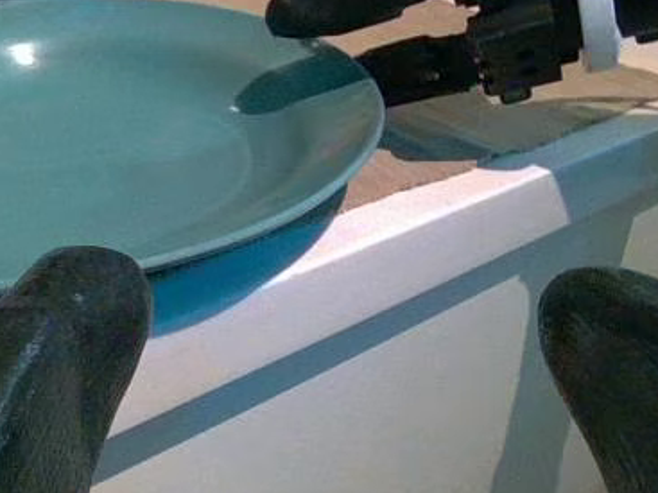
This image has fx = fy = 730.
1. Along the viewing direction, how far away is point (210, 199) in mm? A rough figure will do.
249mm
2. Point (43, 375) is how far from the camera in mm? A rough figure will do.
69mm
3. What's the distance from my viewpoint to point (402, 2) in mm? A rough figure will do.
249mm
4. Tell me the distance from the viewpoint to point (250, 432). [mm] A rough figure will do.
264mm
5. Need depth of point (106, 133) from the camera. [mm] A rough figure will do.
280mm
